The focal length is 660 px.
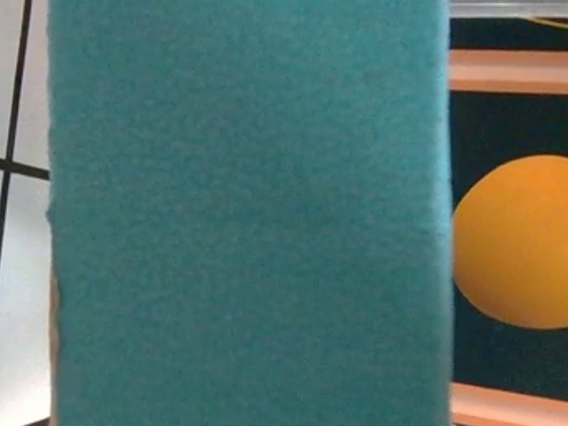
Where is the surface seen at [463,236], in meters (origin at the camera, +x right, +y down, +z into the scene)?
(0.188, 0.026, 0.708)

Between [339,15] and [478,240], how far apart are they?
0.682 meters

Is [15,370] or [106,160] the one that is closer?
[106,160]

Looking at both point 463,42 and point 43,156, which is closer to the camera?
point 43,156

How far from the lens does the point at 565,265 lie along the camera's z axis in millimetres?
686

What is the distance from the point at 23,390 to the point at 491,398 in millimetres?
562

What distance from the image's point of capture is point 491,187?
707 millimetres

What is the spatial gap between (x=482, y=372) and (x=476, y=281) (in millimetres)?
95

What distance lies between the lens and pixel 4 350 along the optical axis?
0.748 ft

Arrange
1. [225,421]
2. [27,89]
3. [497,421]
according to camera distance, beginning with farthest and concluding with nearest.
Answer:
[497,421] → [27,89] → [225,421]

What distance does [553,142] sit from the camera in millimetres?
697

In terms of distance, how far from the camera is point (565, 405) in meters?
0.674

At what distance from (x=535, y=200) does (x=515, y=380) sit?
7.36 inches

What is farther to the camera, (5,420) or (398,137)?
(5,420)

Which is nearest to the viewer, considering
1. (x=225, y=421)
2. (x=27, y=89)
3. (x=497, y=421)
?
(x=225, y=421)

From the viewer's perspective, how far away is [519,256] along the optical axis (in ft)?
2.282

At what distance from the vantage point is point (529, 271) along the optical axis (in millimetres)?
693

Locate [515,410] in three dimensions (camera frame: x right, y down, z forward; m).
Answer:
(0.239, 0.205, 0.683)

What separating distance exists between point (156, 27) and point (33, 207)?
0.204 meters

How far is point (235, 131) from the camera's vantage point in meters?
0.053

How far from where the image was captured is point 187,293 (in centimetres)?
5.2

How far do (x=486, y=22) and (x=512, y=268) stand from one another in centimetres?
26.0

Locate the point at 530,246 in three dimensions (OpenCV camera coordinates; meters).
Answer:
(0.253, 0.036, 0.694)
